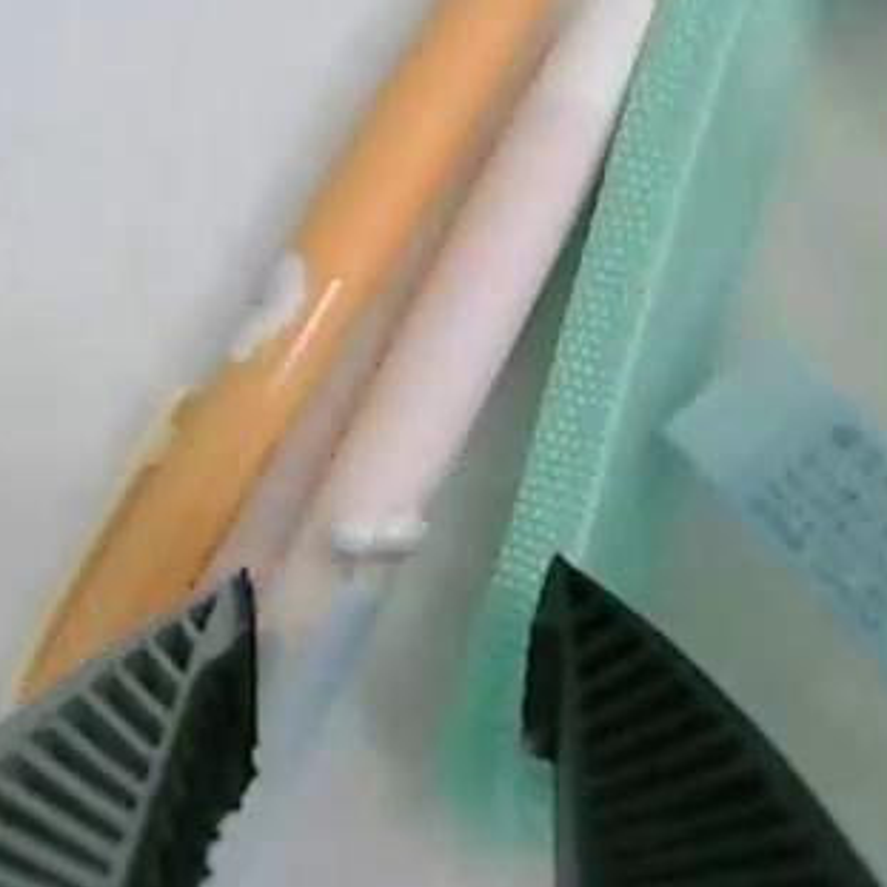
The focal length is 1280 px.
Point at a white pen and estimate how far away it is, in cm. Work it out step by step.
Location: (454, 340)
Edges: (395, 346), (487, 391)
Apparent size = sqrt((487 - 395)**2 + (391 - 346)**2) = 102 px
True size ~ 1.2 cm
Depth = focal length * true size / apparent size = 1280 * 1.2 / 102 = 15.1 cm
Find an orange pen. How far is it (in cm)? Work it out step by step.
Location: (175, 511)
Edges: (308, 212), (390, 263)
Apparent size = sqrt((390 - 308)**2 + (263 - 212)**2) = 97 px
True size ~ 1.1 cm
Depth = focal length * true size / apparent size = 1280 * 1.1 / 97 = 14.5 cm
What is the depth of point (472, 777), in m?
0.144
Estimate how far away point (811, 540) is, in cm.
14.4
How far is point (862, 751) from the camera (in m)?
0.145
